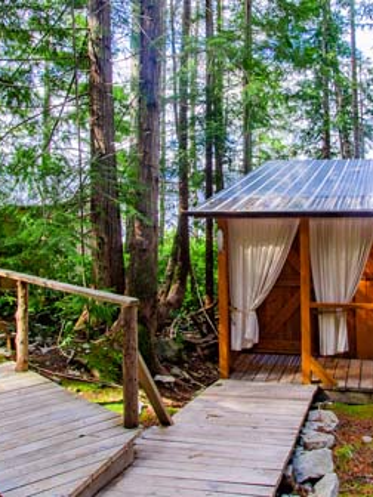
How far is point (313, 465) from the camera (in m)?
4.248
